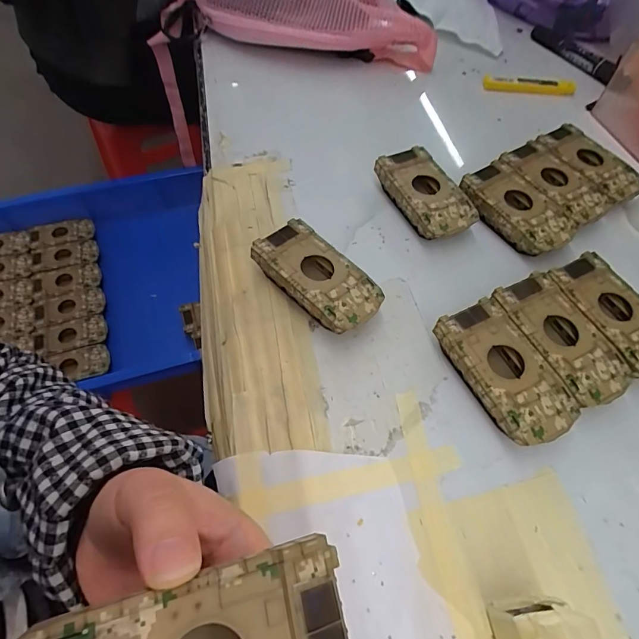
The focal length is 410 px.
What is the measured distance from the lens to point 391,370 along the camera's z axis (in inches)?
11.23

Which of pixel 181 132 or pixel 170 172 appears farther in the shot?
pixel 181 132

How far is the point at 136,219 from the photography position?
0.728m

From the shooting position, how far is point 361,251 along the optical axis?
1.122 ft

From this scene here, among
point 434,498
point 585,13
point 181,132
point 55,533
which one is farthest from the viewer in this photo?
point 181,132

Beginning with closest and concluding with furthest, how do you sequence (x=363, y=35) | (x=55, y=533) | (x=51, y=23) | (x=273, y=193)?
(x=55, y=533) → (x=273, y=193) → (x=363, y=35) → (x=51, y=23)

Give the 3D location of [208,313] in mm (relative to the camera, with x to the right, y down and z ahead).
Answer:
(-84, -5, 308)

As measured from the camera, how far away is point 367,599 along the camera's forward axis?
0.712 feet

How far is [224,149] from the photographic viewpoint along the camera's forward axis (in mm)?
399

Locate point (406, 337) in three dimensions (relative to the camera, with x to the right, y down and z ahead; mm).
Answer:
(64, 13, 300)

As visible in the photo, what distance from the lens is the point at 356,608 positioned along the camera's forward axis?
0.215 meters

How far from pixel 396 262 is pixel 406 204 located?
5.2 cm

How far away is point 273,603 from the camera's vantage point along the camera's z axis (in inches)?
5.07

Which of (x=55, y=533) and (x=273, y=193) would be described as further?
(x=273, y=193)

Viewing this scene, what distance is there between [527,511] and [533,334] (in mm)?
113

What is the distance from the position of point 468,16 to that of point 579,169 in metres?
0.298

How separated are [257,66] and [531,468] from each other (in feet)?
1.654

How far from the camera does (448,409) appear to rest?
27.4 centimetres

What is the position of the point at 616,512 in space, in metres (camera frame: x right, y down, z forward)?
(0.179, 0.116, 0.245)

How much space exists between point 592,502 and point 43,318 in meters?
0.679

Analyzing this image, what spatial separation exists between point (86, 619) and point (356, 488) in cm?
15.9

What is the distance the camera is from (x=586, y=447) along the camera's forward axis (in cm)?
26.1

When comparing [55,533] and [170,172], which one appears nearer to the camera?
[55,533]
